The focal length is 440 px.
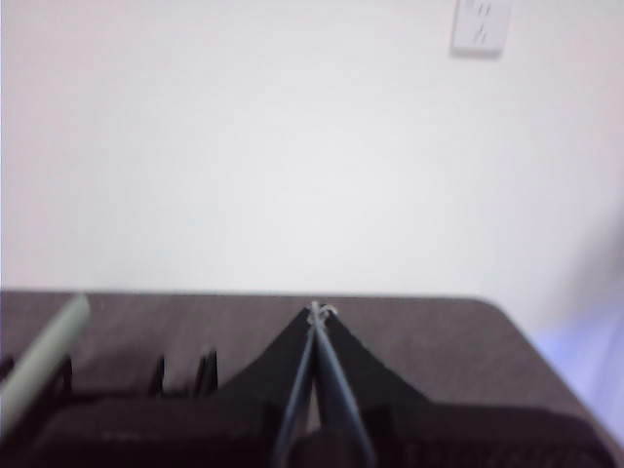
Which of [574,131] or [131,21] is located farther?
[574,131]

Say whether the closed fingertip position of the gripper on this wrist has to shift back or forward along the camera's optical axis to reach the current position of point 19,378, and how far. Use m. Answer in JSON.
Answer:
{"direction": "forward", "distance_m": 0.272}

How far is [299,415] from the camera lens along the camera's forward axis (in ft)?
0.329

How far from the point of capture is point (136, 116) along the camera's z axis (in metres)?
0.750

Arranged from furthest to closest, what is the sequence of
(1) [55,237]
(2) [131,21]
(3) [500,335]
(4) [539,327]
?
(4) [539,327], (1) [55,237], (3) [500,335], (2) [131,21]

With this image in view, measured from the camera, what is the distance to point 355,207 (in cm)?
82.1

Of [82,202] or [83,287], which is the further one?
[83,287]

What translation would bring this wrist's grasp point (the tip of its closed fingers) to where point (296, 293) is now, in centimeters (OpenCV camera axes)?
(-4.5, 9.6, 73.4)

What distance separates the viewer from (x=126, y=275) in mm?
851

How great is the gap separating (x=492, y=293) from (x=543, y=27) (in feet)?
1.603

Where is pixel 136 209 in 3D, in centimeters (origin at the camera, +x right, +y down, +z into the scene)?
(-33.5, -4.3, 80.8)

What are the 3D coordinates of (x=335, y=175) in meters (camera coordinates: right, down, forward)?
(0.029, -0.103, 0.801)

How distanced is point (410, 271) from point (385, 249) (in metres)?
0.072

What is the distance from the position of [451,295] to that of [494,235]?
5.84 inches

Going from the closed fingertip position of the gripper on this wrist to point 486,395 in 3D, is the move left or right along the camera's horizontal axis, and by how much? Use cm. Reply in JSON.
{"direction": "right", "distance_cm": 23.3}

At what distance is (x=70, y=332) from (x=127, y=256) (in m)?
0.381

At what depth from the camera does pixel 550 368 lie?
68.6 centimetres

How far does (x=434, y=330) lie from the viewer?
773mm

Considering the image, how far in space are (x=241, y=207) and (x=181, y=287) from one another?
0.206 meters

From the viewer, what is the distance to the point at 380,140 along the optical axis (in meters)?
0.780

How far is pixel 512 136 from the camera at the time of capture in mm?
777

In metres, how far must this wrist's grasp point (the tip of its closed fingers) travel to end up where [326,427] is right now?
0.035

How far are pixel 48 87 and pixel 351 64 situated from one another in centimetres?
49.9

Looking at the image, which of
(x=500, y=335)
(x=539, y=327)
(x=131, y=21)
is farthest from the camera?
(x=539, y=327)

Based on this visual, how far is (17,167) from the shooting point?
2.511ft

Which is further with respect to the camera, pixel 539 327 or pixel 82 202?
pixel 539 327

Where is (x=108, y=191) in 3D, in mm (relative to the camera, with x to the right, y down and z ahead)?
(-379, -74, 793)
